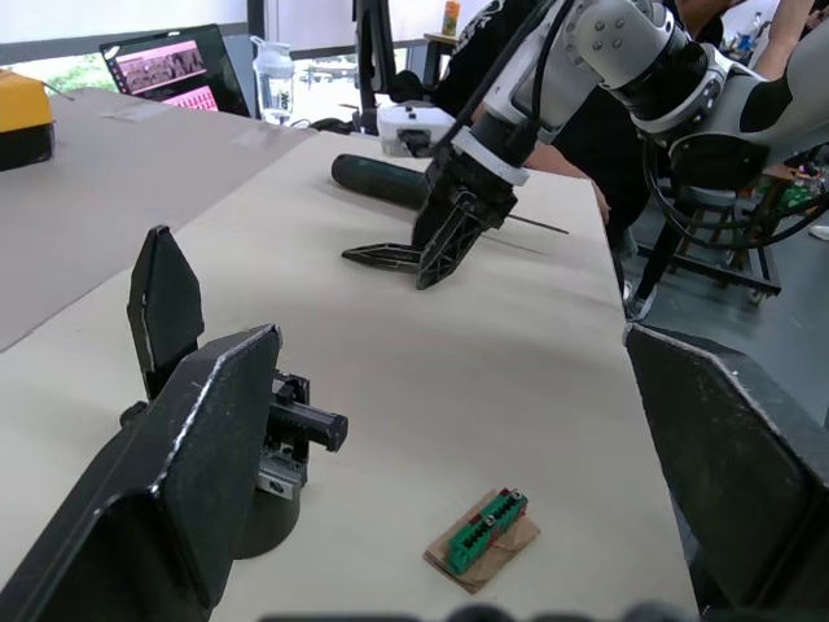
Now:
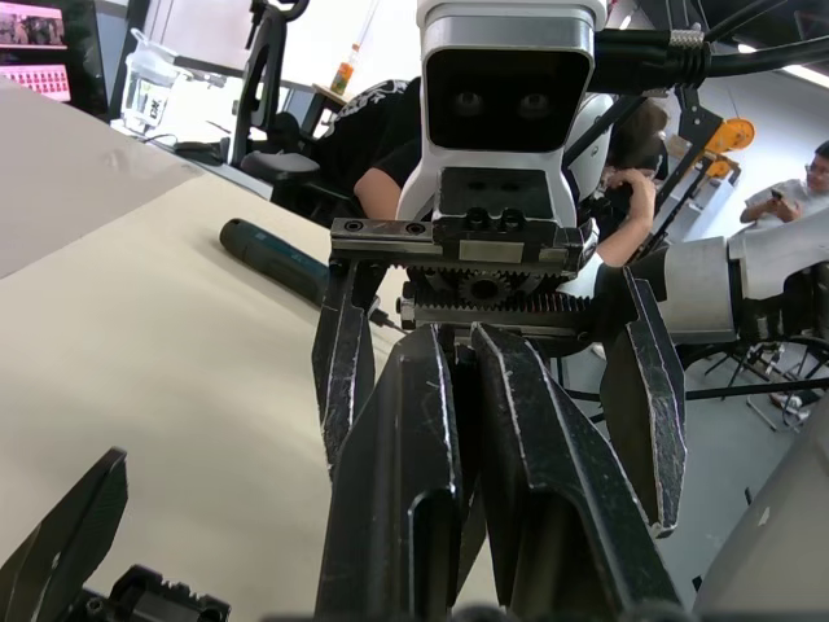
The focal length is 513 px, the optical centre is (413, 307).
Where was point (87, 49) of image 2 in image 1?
[223, 68]
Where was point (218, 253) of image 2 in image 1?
[333, 188]
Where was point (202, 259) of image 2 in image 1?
[321, 195]
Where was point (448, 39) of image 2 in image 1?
out of view
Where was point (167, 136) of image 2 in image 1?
[301, 122]
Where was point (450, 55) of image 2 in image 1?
moved
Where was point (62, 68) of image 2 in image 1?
[207, 88]
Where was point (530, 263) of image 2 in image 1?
moved
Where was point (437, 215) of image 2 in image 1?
moved
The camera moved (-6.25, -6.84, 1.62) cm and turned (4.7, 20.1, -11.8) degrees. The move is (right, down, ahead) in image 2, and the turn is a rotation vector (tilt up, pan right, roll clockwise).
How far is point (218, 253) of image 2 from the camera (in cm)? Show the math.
Same point in image 1: (333, 188)
Lens distortion: small
Without the rotation = (333, 188) rotated by (-4.7, -20.1, 11.8) degrees = (160, 186)
Parallax in y = 186 − 253 = -67 px
Pixels from centre = 186 − 307 = -121 px
Depth = (focal length × move down − pixels from centre × move ahead) ÷ parallax = (513 × (-6.84) − (-121) × 1.62) ÷ (-67) = (-3508.92 − (-196.02)) ÷ (-67) = -3312.9 ÷ (-67) = 49.4 cm
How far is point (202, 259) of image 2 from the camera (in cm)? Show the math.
Same point in image 1: (321, 195)
Lens distortion: small
Without the rotation = (321, 195) rotated by (-4.7, -20.1, 11.8) degrees = (144, 189)
Parallax in y = 189 − 259 = -70 px
Pixels from centre = 189 − 307 = -118 px
Depth = (focal length × move down − pixels from centre × move ahead) ÷ parallax = (513 × (-6.84) − (-118) × 1.62) ÷ (-70) = (-3508.92 − (-191.16)) ÷ (-70) = -3317.76 ÷ (-70) = 47.4 cm
